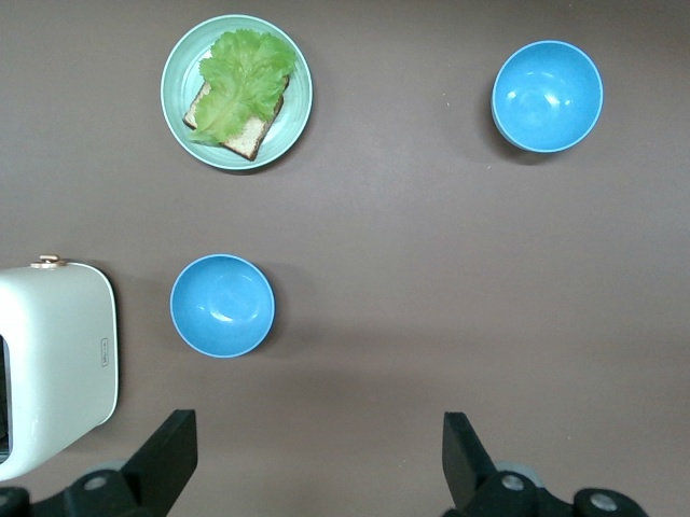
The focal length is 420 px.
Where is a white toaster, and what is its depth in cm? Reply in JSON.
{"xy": [58, 320], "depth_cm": 47.5}
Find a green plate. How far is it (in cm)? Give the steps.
Location: (180, 83)
Edge pixels: (161, 92), (312, 92)
Apparent span = 312 - 161 = 151 px
Physical span ≈ 20.0 cm
Depth = focal length · physical span / apparent span = 420 · 20.0 / 151 = 55.6 cm
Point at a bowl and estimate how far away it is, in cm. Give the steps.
Location: (547, 97)
Edge pixels: (547, 40), (547, 152)
Apparent span = 152 - 40 = 112 px
Physical span ≈ 13.6 cm
Depth = focal length · physical span / apparent span = 420 · 13.6 / 112 = 51.0 cm
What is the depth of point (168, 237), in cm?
58.5
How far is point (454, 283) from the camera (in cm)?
57.8
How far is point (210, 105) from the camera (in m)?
0.535
